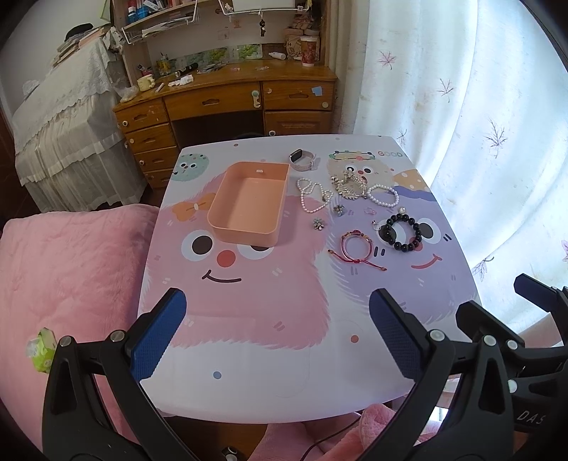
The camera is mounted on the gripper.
[request] Give me the depth of the small cartoon-printed table at (248, 354). In metres, please.
[reply] 0.285 m
[request] Depth-wise, the orange plastic tray at (248, 202) or the spot at pixel (332, 280): which comes first?
[reply] The spot at pixel (332, 280)
[request] Please tell me the depth of the spot at pixel (430, 168) as seen from the camera. In metres, please.
[reply] 0.462 m
[request] Relative to the camera, is the spot at pixel (251, 325) nearer than the spot at pixel (375, 180)?
[reply] Yes
